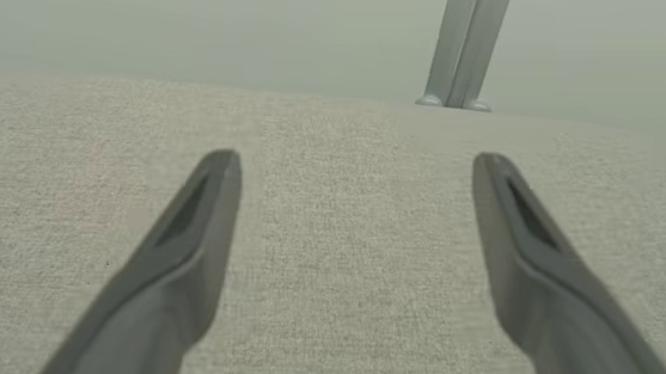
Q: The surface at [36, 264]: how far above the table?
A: Around 0.0 cm.
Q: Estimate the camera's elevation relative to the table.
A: Around 19.4 cm.
